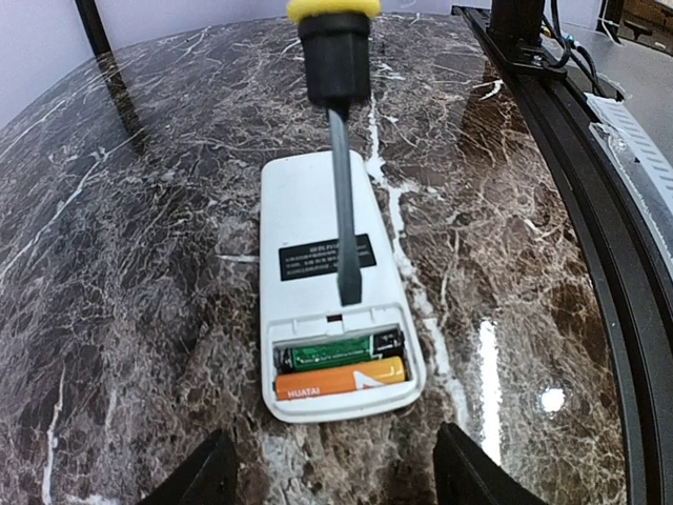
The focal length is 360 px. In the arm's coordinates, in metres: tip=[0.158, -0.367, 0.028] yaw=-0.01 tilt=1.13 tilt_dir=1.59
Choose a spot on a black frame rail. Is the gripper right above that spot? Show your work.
Black frame rail: pixel (625, 262)
Where the gripper would land: (340, 456)
Error right in the picture ≈ 0.150 m
Error up in the picture ≈ 0.069 m
Picture right, in the arm's axes = (cos(yaw), sin(yaw)) = (cos(-0.01), sin(-0.01)) = (1.000, -0.010)
Picture up, in the arm's axes = (-sin(yaw), cos(yaw)) = (0.010, 1.000)
Move = error right × picture right + error up × picture up = 0.150 × (1.000, -0.010) + 0.069 × (0.010, 1.000) = (0.151, 0.068) m
Target = tip + move = (0.158, -0.367) + (0.151, 0.068) = (0.309, -0.299) m
Length of the move = √(0.151² + 0.068²) = 0.166 m
Lined up (within 0.02 m)? 0.166 ≥ 0.02, so no
